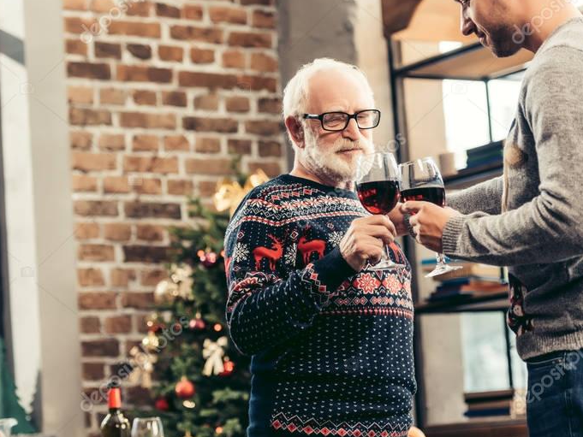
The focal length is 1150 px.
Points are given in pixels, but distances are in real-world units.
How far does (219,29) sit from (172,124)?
0.53 m

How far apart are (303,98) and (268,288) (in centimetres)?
42

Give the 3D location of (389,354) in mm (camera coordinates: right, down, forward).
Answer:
(169, 234, 1966)

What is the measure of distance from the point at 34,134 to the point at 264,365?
313 cm

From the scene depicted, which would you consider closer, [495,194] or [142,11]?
[495,194]

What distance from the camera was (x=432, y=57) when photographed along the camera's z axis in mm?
4678

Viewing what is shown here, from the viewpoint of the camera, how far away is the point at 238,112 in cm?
533

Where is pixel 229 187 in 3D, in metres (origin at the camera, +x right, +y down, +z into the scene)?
(-0.24, -0.12, 4.53)

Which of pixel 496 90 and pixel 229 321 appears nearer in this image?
pixel 229 321

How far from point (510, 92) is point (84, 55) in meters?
1.84

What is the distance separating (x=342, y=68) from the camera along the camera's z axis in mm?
2179

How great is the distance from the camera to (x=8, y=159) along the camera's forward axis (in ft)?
16.2

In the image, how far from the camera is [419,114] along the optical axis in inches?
194

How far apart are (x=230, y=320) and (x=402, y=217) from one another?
352mm

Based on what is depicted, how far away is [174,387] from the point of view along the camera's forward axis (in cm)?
438

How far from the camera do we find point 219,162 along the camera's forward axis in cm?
524

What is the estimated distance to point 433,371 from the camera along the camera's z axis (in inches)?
188

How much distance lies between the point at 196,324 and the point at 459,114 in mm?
1486

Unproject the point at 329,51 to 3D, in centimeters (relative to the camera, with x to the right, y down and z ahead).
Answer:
(17, -74, 506)

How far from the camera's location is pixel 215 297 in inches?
172
